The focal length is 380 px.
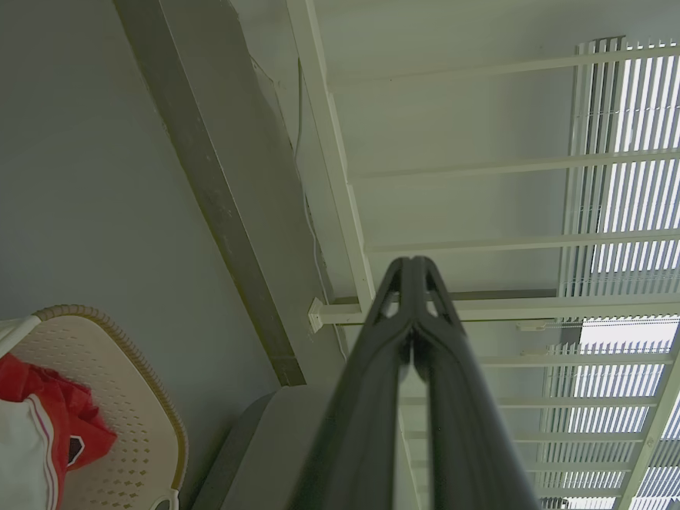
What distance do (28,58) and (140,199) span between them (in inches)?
8.76

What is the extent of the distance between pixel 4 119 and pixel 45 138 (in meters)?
0.048

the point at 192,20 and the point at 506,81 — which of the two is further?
the point at 506,81

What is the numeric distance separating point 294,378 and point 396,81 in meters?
0.756

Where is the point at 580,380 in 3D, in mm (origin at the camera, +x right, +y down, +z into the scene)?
(772, 408, 1110)

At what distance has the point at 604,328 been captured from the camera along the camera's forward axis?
99.5 centimetres

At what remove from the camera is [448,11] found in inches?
28.48

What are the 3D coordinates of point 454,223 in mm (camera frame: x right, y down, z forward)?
(335, -95, 1066)

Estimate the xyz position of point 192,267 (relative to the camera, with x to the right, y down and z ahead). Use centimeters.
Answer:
(-27.1, 2.3, 73.8)

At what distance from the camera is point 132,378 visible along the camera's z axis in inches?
17.90

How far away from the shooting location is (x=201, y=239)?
76.5cm

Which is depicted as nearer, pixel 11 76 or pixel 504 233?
pixel 11 76

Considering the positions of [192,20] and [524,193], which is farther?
[524,193]

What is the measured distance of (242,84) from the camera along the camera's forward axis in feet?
2.605

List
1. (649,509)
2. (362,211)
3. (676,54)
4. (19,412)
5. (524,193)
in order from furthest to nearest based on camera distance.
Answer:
(649,509) > (362,211) > (524,193) > (676,54) > (19,412)

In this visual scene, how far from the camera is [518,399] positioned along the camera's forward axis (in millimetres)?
1201

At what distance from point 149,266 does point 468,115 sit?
2.504 feet

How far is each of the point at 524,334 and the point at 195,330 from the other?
90.4cm

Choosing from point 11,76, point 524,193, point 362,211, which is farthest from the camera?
point 362,211

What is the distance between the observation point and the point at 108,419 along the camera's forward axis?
0.495m

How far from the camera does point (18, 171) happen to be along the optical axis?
466 millimetres

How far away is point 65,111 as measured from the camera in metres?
0.523

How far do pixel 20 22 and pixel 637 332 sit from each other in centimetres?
143.6
